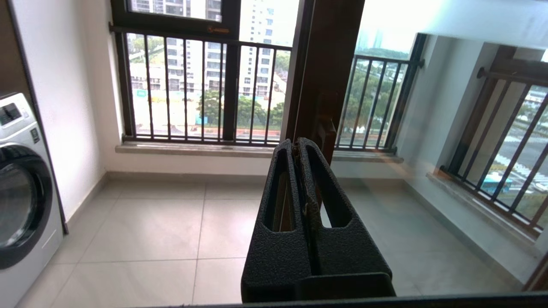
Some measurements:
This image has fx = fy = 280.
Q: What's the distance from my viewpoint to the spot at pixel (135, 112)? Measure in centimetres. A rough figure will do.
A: 215 centimetres
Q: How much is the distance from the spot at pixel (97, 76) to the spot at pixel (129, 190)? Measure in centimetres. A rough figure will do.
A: 83 centimetres
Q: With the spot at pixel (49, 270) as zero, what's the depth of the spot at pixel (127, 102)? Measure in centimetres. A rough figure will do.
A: 68 centimetres
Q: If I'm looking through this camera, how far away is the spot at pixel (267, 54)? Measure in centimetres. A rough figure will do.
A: 212 centimetres
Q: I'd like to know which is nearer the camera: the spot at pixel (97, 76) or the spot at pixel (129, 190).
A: the spot at pixel (97, 76)
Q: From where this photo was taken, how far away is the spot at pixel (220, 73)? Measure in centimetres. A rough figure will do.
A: 213 centimetres
